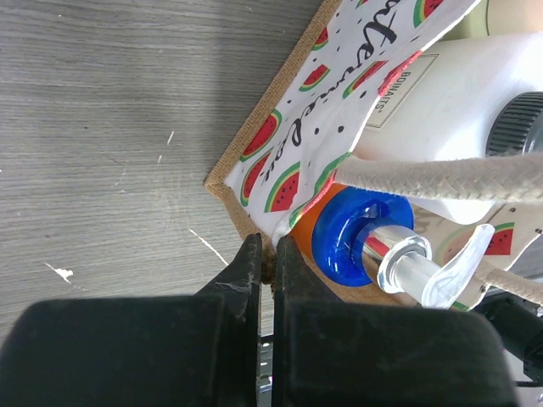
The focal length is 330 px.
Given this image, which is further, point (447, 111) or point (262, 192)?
point (262, 192)

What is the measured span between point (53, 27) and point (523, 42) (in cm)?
24.1

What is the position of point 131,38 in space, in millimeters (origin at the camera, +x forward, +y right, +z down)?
(211, -90, -107)

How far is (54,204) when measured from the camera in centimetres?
22.7

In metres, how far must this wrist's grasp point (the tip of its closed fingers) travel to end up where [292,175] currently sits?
0.03

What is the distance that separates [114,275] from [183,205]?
0.08 meters

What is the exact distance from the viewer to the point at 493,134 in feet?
0.40

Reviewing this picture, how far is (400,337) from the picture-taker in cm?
3.1

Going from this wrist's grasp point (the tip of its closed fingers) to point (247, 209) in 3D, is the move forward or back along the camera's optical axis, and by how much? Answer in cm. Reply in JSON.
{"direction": "forward", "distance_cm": 2.5}

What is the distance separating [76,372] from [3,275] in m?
0.27

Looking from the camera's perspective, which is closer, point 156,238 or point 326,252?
point 326,252

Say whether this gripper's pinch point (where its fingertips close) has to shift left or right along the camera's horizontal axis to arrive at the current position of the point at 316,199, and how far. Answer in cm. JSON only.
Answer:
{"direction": "right", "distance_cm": 2.0}

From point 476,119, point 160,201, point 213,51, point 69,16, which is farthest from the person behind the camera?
point 160,201

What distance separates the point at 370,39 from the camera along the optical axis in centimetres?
16.0

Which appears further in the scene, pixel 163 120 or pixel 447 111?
pixel 163 120

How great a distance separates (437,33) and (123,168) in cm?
20.6

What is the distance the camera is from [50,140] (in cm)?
21.4

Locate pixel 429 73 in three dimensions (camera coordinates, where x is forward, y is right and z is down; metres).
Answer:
(0.142, 0.068, -0.057)

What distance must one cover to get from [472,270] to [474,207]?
2.9cm

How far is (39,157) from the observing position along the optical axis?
8.45 inches

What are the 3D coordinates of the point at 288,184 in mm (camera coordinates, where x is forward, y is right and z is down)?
(151, 8, -9)

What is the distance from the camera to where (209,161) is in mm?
258

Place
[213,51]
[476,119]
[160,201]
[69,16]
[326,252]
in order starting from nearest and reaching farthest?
[476,119] → [326,252] → [69,16] → [213,51] → [160,201]

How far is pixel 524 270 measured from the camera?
0.49 metres

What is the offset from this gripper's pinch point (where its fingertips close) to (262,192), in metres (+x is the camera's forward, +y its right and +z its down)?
(0.018, -0.002, -0.023)

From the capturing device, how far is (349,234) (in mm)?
145

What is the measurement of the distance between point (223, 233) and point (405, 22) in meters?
0.20
